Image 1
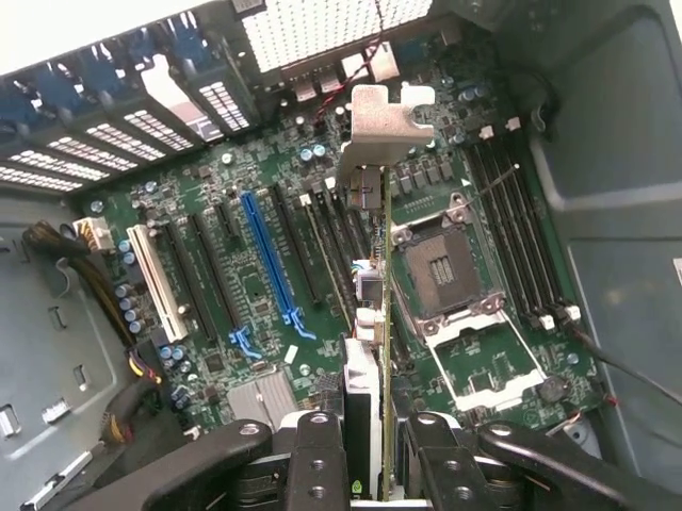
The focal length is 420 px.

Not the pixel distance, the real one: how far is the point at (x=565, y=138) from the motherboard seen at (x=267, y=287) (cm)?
Approximately 22.8 cm.
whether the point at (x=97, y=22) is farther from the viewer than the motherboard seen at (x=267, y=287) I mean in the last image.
Nope.
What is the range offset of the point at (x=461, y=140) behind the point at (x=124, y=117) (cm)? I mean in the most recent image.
Approximately 9.7 cm.
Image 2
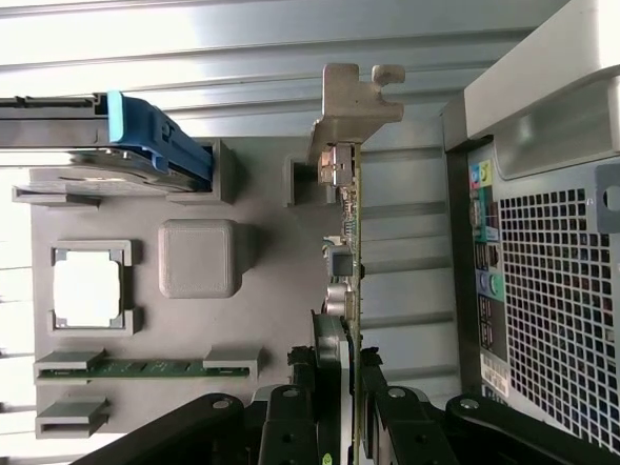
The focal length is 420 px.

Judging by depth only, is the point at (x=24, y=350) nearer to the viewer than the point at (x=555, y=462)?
Nope.
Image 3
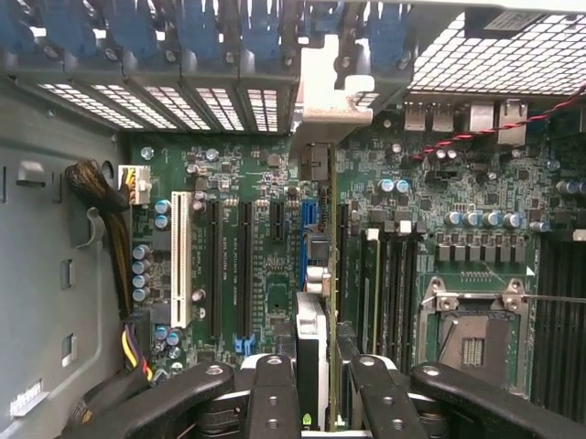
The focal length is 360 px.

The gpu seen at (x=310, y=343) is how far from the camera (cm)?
Approximately 12.9 cm.
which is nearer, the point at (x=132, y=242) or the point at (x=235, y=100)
The point at (x=235, y=100).
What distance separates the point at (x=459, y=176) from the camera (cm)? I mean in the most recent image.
Approximately 23.9 cm.
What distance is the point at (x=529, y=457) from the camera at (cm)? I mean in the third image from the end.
Approximately 9.2 cm.
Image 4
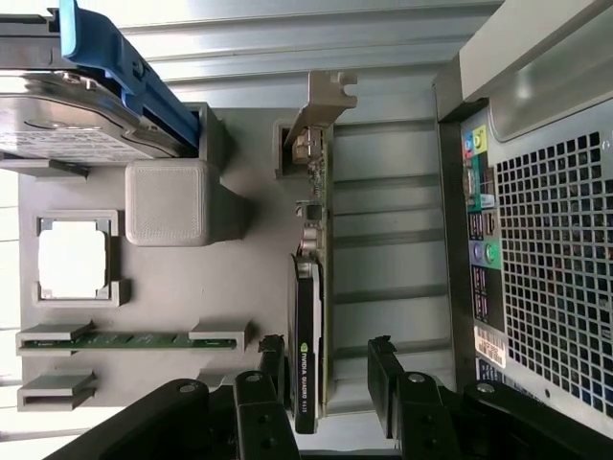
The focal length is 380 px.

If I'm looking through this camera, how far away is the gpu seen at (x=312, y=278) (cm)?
Approximately 18.7 cm.
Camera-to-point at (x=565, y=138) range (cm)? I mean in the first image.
Approximately 27.4 cm.
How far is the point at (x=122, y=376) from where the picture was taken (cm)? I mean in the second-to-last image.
Approximately 18.3 cm.
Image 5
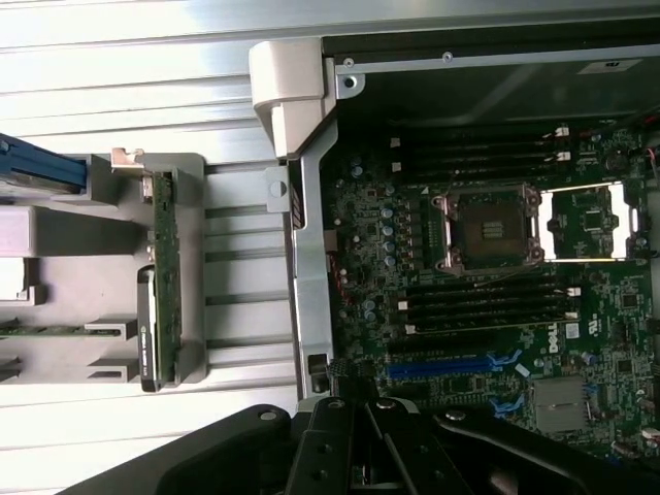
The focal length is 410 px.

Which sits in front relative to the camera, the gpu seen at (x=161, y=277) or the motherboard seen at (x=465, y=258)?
The gpu.
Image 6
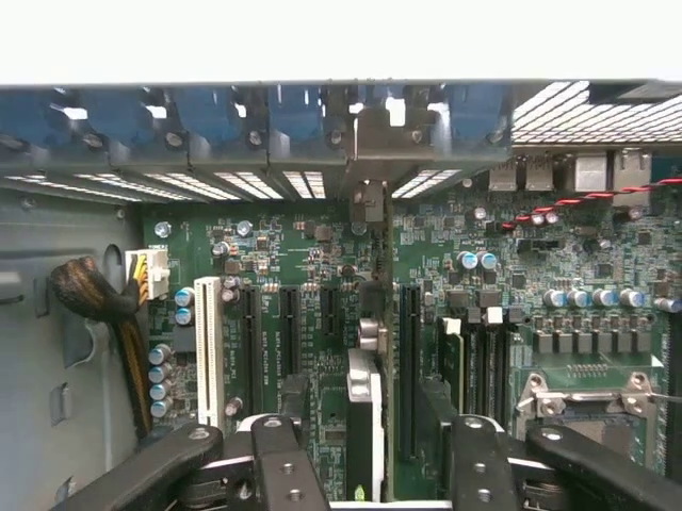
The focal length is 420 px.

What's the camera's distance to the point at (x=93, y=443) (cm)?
Approximately 18.0 cm.
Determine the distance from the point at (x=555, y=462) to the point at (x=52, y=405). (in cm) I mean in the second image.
Approximately 31.0 cm.
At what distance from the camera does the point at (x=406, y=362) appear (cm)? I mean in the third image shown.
Approximately 24.3 cm.
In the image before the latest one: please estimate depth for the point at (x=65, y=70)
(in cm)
Approximately 36.7 cm.
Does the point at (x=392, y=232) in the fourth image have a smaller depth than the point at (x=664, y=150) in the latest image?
Nope.
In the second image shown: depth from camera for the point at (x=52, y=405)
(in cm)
Approximately 27.9 cm.
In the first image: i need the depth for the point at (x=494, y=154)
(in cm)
Approximately 30.9 cm.
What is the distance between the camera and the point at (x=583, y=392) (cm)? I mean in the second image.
Approximately 18.0 cm.
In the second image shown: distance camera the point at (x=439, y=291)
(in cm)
Approximately 29.6 cm.
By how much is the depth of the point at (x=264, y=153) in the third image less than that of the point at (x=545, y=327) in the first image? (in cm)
6.6 cm.
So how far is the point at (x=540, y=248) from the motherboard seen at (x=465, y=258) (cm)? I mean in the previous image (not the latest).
Approximately 6.4 cm.
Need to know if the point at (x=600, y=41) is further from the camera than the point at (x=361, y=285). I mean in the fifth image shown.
Nope.
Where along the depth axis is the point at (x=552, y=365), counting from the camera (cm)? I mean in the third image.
Approximately 24.6 cm.
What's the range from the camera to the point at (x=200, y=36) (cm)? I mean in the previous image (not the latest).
Approximately 36.7 cm.
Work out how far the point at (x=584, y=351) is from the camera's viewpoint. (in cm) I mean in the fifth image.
Approximately 35.7 cm.
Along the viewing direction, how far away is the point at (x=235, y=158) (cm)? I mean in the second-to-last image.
Approximately 36.8 cm.
